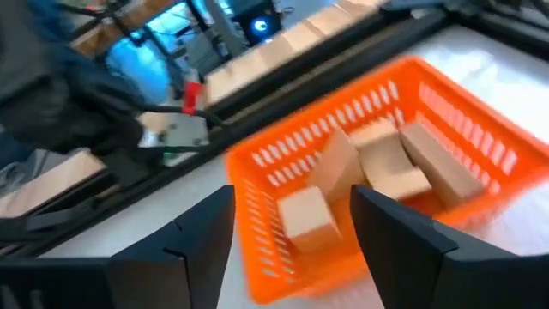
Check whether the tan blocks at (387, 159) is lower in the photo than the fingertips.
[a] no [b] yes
a
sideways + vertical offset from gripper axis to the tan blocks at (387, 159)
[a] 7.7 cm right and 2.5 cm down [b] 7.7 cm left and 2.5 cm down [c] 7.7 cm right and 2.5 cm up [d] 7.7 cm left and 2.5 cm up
a
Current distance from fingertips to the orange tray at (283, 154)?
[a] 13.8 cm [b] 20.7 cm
a
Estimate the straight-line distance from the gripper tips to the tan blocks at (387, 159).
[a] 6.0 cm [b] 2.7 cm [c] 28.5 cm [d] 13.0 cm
d
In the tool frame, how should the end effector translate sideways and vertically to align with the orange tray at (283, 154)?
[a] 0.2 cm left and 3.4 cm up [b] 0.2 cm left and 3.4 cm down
b
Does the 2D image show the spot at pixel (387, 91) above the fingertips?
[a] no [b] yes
b
